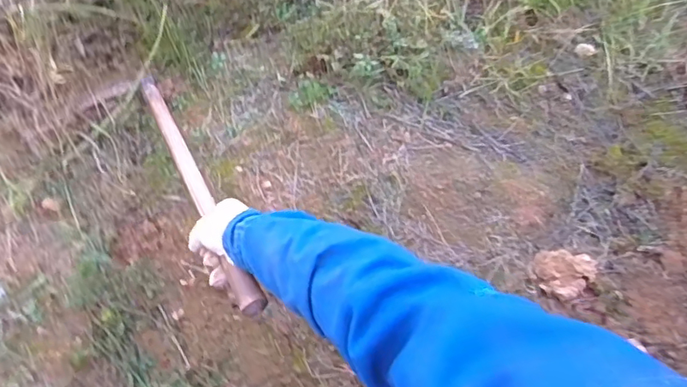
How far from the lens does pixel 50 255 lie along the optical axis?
84.0 cm

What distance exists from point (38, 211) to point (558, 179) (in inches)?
33.71

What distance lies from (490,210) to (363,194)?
0.20 m

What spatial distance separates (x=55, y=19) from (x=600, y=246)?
3.172 ft

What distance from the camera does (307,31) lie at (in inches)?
39.07

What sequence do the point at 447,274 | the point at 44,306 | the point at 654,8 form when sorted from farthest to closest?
the point at 654,8 > the point at 44,306 > the point at 447,274

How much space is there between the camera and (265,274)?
60.5cm

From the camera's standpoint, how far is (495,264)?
0.81m

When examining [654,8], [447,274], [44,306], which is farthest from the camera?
[654,8]

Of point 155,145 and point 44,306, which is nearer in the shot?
point 44,306

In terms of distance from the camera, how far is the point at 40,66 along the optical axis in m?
0.90

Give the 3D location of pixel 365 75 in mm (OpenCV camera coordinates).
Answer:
(38, -204, 929)

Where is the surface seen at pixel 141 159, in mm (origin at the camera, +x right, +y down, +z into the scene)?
(-343, -58, 912)

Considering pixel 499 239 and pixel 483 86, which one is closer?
pixel 499 239

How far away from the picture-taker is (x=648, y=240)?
86.2 centimetres

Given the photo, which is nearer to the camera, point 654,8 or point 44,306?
point 44,306

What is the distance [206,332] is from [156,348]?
0.07m

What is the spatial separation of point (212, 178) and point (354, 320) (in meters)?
0.49

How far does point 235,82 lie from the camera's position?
0.99 metres

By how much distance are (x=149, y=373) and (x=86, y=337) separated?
107 mm

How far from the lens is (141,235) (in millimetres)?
856

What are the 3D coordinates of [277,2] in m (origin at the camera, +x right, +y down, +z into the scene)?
(-0.131, -0.383, 1.074)

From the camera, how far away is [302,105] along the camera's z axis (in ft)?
3.02
